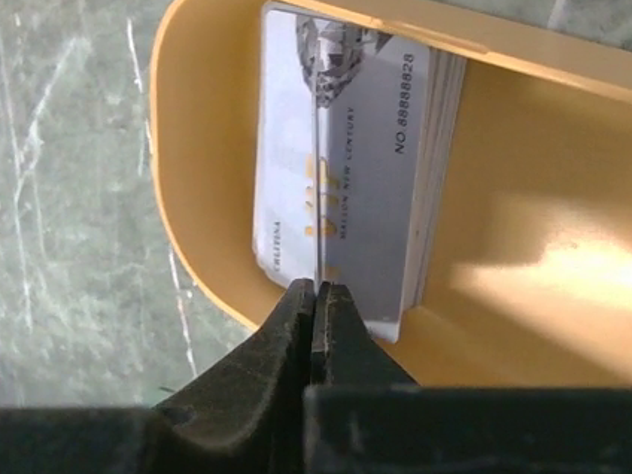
> Of point (161, 367) and point (239, 379), which sits deeper in the scene?
point (161, 367)
> Say the depth of point (236, 410). (in meters) Leave out the unit.
0.077
> Camera-to-point (412, 349) range? (in meters) Leave out the unit.
0.198
> Let me know the depth of point (433, 272). (in meters) Leave out the unit.
0.197
> How far is it from point (161, 367) over to point (506, 60)? (in meters) Leave out the unit.
0.279
> Give me the range from the camera to point (365, 145). (in meters) Leave out the unit.
0.165
> Range to point (506, 60)? (in meters) Leave out the unit.
0.117
